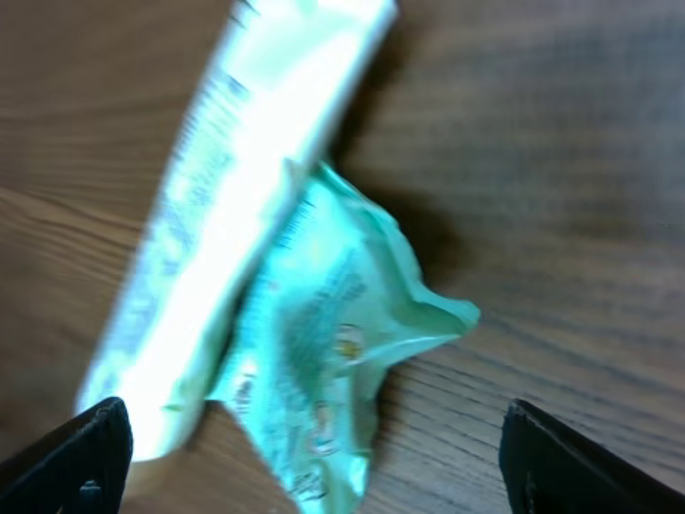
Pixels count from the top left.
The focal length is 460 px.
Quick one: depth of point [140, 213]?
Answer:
20.8 centimeters.
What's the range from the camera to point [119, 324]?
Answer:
17.3 centimeters.
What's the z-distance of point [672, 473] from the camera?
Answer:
13.7 centimeters.
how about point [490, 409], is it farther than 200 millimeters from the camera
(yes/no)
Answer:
No.
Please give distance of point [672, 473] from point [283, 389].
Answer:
11.5 centimeters.
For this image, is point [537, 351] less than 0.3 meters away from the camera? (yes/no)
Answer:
Yes.
